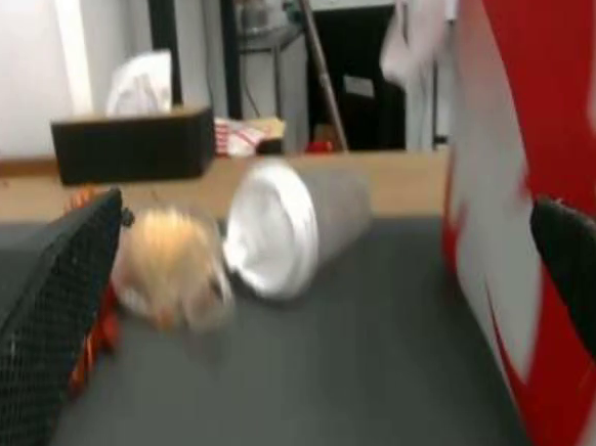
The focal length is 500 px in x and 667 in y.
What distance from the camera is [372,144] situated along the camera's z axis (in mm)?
2797

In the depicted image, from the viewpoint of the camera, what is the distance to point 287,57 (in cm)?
211.6

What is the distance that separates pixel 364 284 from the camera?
0.457m

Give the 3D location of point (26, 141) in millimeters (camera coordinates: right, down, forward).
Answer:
(-467, -105, 832)

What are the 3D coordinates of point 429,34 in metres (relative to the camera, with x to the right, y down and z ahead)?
(0.063, -0.068, 0.238)

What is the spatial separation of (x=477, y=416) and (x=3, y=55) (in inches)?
32.25

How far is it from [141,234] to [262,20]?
1.650 meters

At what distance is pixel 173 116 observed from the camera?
725mm

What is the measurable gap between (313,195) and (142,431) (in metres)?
0.198

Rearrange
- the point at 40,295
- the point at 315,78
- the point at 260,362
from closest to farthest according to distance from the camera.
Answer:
the point at 40,295, the point at 260,362, the point at 315,78

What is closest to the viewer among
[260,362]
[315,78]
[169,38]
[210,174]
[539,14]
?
[539,14]

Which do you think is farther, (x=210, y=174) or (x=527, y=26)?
(x=210, y=174)

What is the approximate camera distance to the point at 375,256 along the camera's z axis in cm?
50.6

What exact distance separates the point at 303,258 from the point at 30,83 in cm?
62.1

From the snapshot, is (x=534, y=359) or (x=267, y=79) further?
(x=267, y=79)

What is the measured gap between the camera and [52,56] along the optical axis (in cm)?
78.4

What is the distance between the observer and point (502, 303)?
0.295 metres

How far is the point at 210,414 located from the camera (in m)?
0.332

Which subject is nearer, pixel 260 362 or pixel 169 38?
pixel 260 362

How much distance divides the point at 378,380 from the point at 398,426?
0.040 m

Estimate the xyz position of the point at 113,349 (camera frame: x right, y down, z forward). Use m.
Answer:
(-0.148, 0.076, 0.399)

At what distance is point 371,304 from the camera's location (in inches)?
16.91

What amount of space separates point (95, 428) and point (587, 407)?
28.1 centimetres
